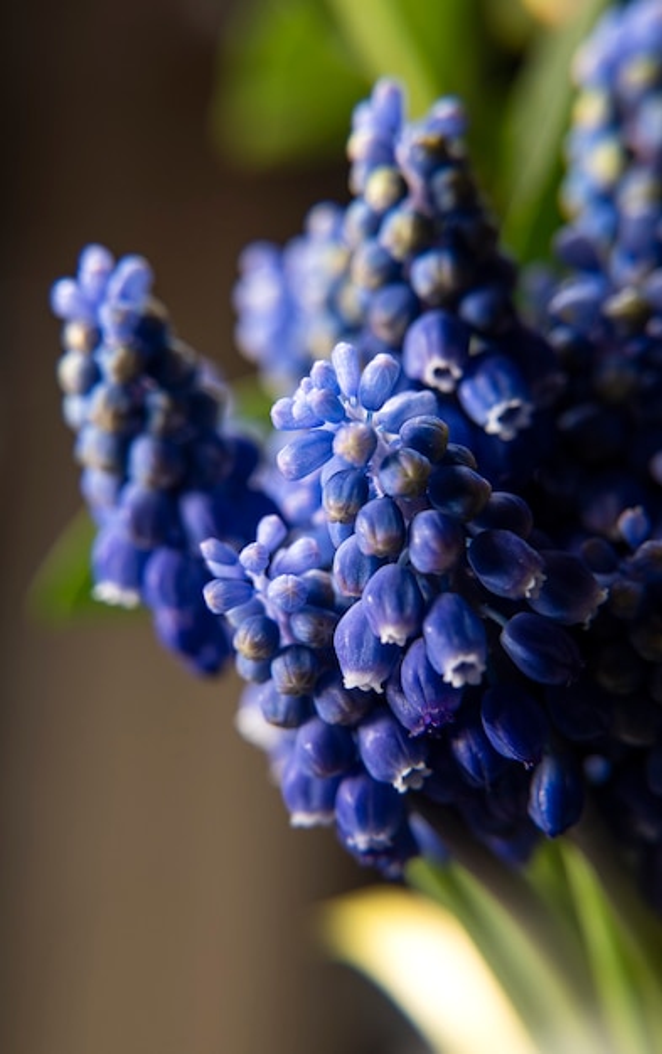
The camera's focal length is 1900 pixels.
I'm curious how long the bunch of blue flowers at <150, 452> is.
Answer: 0.035 m.
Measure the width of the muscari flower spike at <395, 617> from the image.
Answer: 0.025 m.
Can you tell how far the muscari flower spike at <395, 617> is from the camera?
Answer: 0.128 m.
